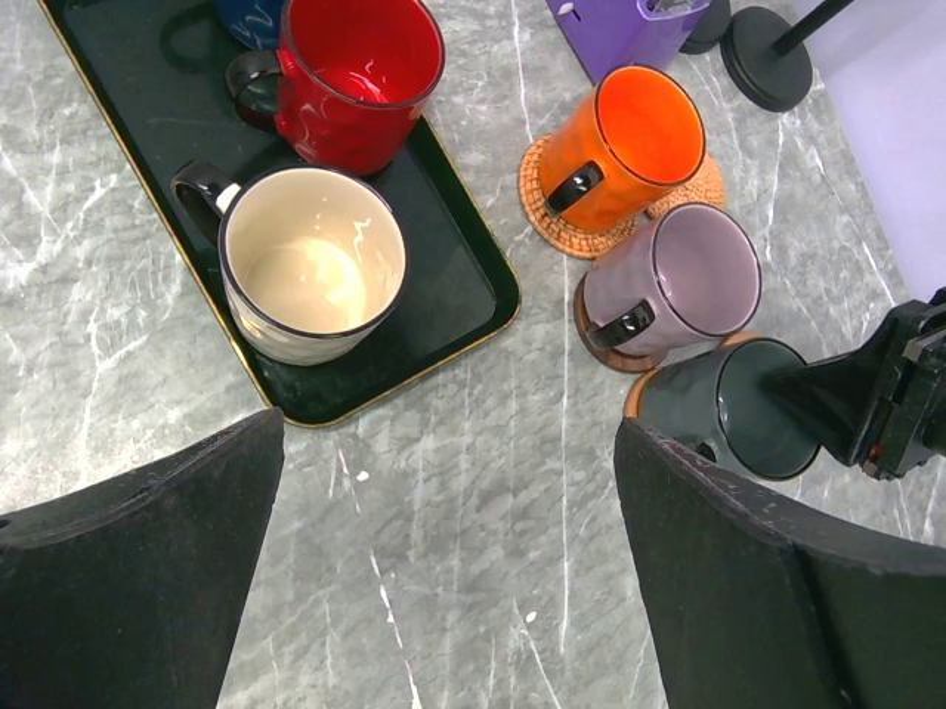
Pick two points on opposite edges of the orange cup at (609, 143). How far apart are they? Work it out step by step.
Real span: about 7.7 cm
Edges: (577, 111), (662, 196)
Apparent span = sqrt((662 - 577)^2 + (196 - 111)^2) = 120 px
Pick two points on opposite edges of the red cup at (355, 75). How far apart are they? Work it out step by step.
Real span: about 8.2 cm
Edges: (283, 30), (419, 116)
Apparent span = sqrt((419 - 283)^2 + (116 - 30)^2) = 161 px
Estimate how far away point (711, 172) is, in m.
0.511
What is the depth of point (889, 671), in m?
0.055
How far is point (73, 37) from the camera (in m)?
0.338
